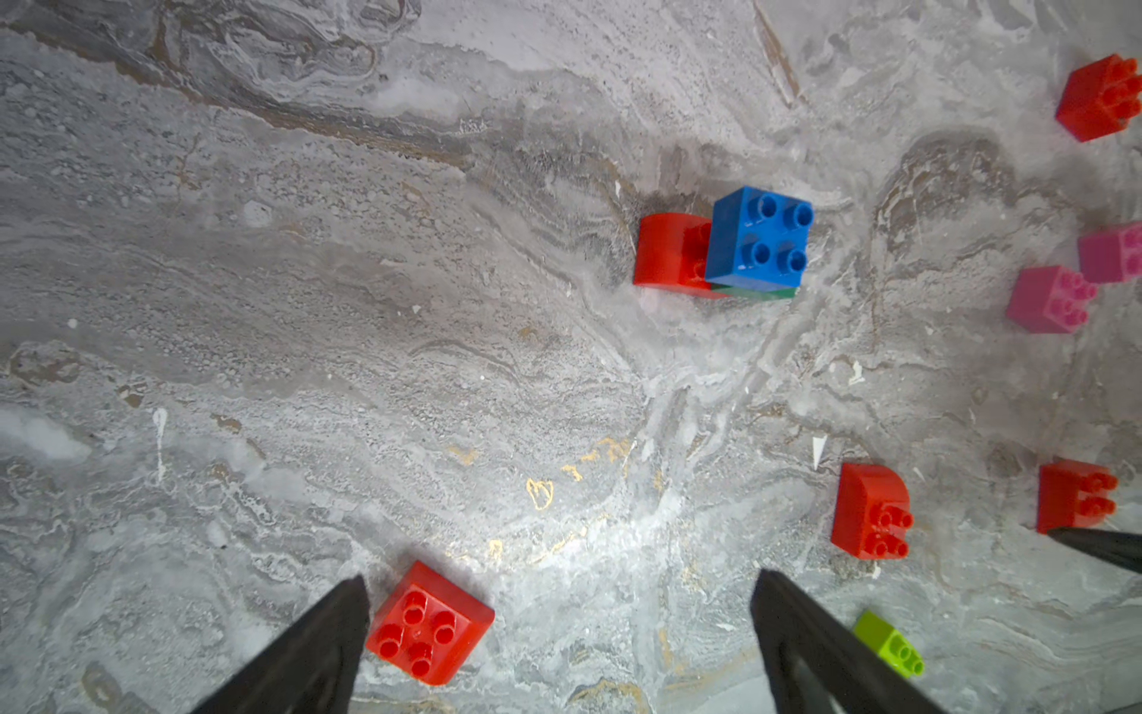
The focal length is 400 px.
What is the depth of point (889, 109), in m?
0.229
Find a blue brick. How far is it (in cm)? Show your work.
Location: (759, 234)
Endpoints: (711, 232), (806, 247)
Span in the image = √((806 - 711)² + (247 - 232)²) = 96 px
Actual span ≈ 3.6 cm
Depth = focal length × actual span / span in the image = 400 × 3.6 / 96 = 15.0 cm
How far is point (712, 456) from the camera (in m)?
0.219
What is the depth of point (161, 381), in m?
0.159
